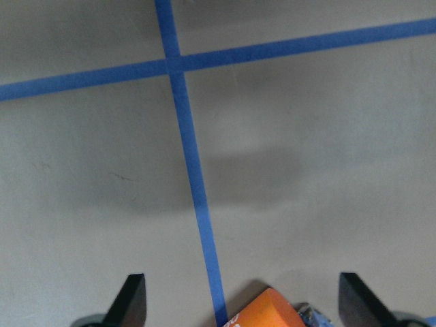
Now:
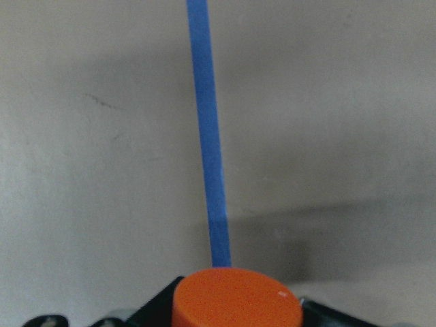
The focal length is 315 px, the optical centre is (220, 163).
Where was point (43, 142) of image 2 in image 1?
[83, 207]
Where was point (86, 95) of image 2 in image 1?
[110, 173]
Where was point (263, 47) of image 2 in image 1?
[232, 131]
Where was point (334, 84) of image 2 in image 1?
[284, 152]
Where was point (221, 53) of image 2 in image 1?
[202, 138]
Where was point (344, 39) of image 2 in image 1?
[289, 121]
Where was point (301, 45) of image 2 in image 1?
[259, 127]
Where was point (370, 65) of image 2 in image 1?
[308, 137]
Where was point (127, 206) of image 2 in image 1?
[146, 243]
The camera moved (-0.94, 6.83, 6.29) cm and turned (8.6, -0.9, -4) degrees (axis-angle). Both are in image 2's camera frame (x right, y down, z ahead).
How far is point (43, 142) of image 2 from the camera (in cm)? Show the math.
Match in image 1: (83, 207)
Lens distortion: small
Without the rotation = (83, 207) rotated by (-8.6, 0.9, 4) degrees = (80, 246)
Parallax in y = 246 - 142 = 104 px
Pixels from centre = 246 - 163 = 83 px
Depth = (focal length · move down - pixels from centre · move ahead) / parallax = (315 · 6.83 - 83 · 6.29) / 104 = (2151.45 - 522.07) / 104 = 1629.38 / 104 = 15.7 cm
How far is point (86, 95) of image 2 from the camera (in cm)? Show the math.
Match in image 1: (110, 173)
Lens distortion: small
Without the rotation = (110, 173) rotated by (-8.6, 0.9, 4) degrees = (112, 213)
Parallax in y = 213 - 95 = 118 px
Pixels from centre = 213 - 163 = 50 px
Depth = (focal length · move down - pixels from centre · move ahead) / parallax = (315 · 6.83 - 50 · 6.29) / 118 = (2151.45 - 314.5) / 118 = 1836.95 / 118 = 15.6 cm
